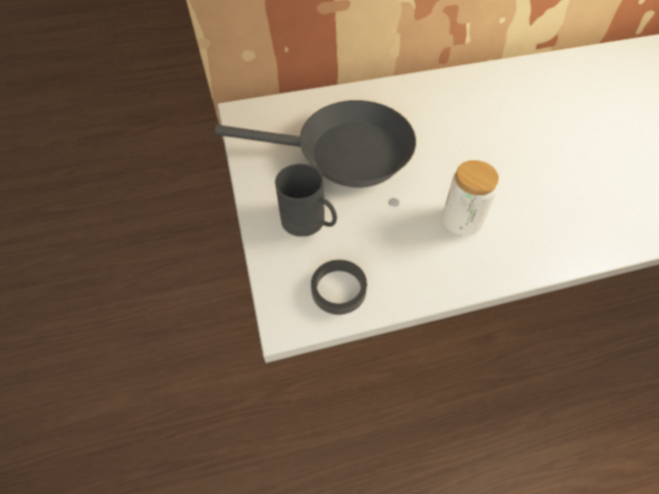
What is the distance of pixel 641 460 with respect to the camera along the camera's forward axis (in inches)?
53.34

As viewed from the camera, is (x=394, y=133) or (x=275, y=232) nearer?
(x=275, y=232)

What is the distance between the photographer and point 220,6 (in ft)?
3.241

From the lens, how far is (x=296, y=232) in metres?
0.898

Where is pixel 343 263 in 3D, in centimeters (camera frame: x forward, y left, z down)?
(84.5, -2.5, 2.8)

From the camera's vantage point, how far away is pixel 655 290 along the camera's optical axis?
166.4 centimetres

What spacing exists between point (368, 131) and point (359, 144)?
0.143ft

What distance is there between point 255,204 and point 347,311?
297 millimetres

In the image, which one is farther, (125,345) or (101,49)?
(101,49)

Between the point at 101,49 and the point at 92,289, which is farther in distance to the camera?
the point at 101,49

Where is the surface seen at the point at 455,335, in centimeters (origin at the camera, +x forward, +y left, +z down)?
(158.5, -41.7, 29.2)

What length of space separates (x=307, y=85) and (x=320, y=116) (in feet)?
0.615

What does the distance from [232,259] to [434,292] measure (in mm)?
1075

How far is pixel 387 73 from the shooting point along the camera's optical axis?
121.7 centimetres

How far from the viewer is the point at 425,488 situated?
1332 millimetres

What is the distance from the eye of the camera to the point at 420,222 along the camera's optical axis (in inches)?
36.32

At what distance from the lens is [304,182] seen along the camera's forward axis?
0.904 metres

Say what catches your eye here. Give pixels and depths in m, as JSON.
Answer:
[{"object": "jar", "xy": [470, 197], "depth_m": 0.811}, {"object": "pan", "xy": [347, 142], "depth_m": 1.043}, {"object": "mug", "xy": [306, 210], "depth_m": 0.844}]
